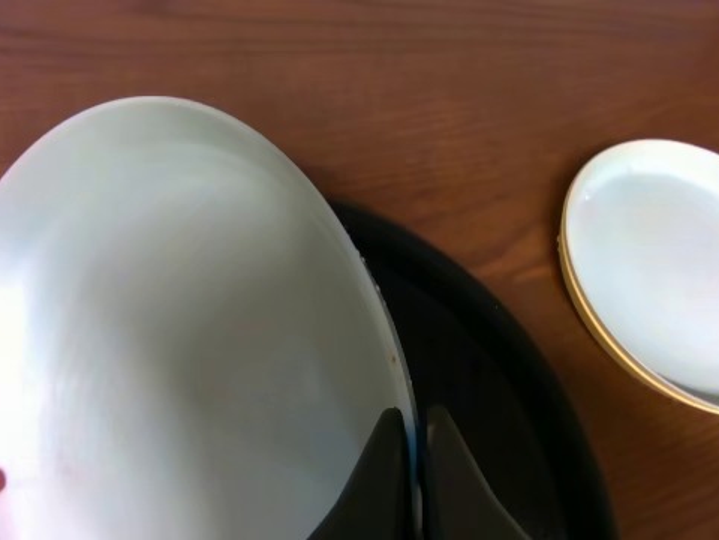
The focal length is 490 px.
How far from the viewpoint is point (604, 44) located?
397 millimetres

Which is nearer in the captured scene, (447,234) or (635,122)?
(447,234)

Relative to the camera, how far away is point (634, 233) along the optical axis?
0.986 feet

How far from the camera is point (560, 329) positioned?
276 millimetres

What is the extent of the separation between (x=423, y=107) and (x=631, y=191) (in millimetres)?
154

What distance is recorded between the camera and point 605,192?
30.9cm

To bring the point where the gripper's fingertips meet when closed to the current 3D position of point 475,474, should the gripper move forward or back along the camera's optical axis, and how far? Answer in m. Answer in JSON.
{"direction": "back", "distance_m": 0.029}

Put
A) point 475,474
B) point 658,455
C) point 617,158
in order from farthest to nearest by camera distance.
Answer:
point 617,158
point 658,455
point 475,474

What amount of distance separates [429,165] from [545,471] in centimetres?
19.4

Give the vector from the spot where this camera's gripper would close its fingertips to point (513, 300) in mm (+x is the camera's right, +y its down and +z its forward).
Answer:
(83, -16, 187)

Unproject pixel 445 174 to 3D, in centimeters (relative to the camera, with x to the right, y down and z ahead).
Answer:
(5.7, -6.2, 31.6)

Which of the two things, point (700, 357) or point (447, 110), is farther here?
point (447, 110)

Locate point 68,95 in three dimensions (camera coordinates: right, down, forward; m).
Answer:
(-0.175, -0.106, 0.308)

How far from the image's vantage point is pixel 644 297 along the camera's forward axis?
0.282 m

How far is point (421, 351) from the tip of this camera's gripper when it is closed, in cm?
16.7

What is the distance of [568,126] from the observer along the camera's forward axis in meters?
0.349

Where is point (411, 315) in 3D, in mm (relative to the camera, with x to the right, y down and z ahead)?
(29, 25, 267)

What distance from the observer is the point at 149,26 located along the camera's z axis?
340 millimetres

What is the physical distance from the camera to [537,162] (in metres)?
0.330

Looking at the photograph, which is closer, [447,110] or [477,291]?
[477,291]

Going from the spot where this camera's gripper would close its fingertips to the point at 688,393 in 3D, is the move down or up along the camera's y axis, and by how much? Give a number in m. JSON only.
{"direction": "down", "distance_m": 0.035}

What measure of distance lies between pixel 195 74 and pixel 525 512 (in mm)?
323

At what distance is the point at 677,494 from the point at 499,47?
0.331 m

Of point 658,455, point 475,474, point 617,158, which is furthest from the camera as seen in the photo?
point 617,158

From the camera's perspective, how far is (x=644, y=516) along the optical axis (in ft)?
0.771

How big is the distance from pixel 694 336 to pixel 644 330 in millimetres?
33

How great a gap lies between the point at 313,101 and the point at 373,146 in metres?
0.052
